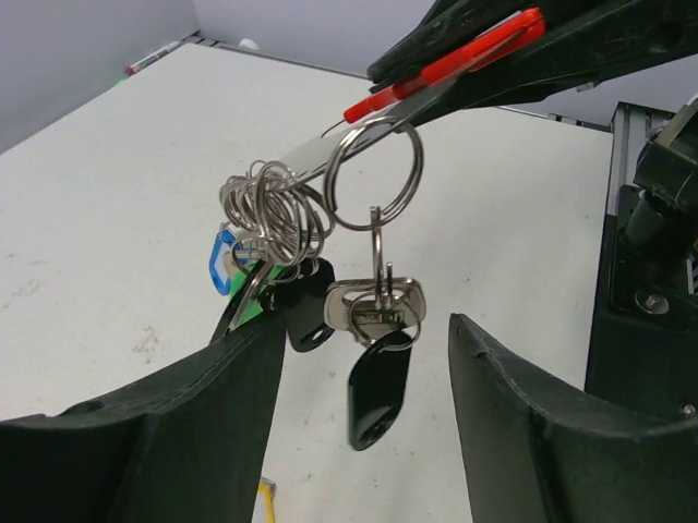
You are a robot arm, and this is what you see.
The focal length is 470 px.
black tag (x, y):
(377,381)
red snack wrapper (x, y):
Can't see any red snack wrapper
